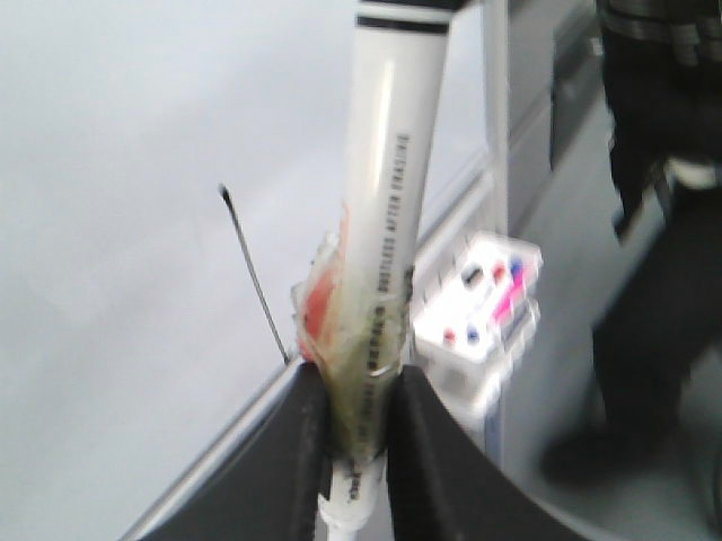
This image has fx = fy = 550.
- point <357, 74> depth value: 0.081 m
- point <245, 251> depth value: 0.362 m
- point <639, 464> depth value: 1.197 m
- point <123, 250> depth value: 0.287 m
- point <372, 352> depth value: 0.098 m
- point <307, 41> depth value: 0.372 m
